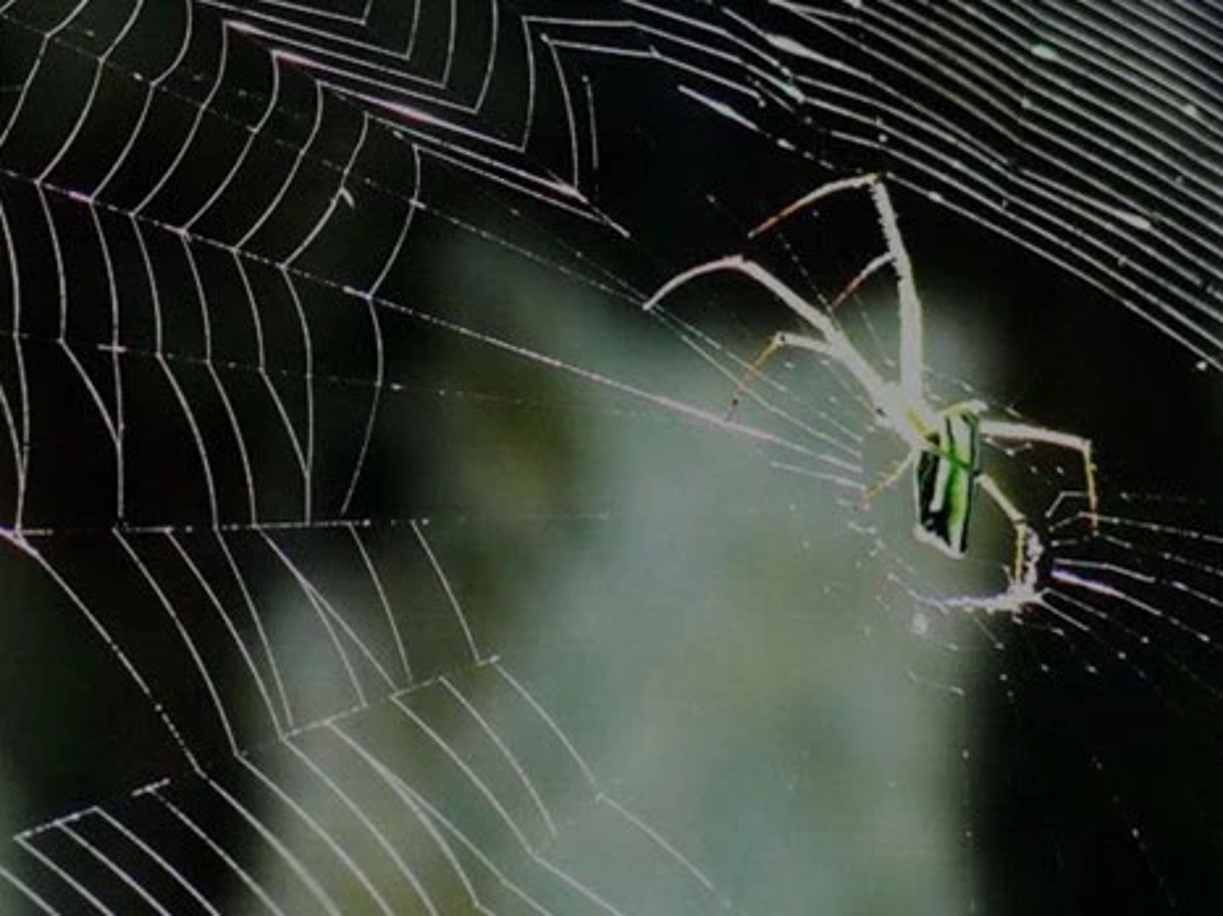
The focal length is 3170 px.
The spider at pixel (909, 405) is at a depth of 0.150 metres.
